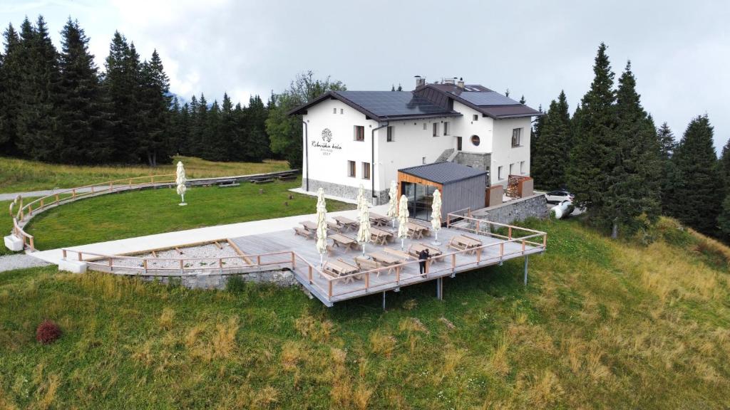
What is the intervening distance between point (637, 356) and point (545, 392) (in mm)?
5307

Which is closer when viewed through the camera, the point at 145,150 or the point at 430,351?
the point at 430,351

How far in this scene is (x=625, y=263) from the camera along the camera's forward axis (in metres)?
28.2

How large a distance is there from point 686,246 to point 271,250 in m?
33.5

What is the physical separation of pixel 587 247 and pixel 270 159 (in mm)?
58232

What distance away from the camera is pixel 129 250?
21203mm

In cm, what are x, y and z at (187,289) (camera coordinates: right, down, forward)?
(-642, 305, 1836)

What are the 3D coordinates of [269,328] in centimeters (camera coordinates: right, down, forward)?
(-323, 417, 1712)

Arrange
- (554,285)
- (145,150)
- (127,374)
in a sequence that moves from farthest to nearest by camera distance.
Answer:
1. (145,150)
2. (554,285)
3. (127,374)

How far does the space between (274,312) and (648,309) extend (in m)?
16.5

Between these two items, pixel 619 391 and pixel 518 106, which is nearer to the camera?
pixel 619 391

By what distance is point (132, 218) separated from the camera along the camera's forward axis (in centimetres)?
2680

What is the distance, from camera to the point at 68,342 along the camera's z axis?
1562cm

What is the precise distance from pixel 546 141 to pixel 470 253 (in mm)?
32639

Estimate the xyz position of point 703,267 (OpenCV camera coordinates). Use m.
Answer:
(21.86, 4.03, 32.84)

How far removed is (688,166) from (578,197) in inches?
1043

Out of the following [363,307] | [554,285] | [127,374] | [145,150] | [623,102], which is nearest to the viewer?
[127,374]

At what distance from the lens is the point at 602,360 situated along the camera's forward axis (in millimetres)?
18062

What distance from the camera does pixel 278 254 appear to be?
19.7 m

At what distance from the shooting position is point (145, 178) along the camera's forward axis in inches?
1467

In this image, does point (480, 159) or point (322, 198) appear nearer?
point (322, 198)

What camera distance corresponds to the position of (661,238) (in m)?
38.6

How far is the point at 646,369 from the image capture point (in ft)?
58.9
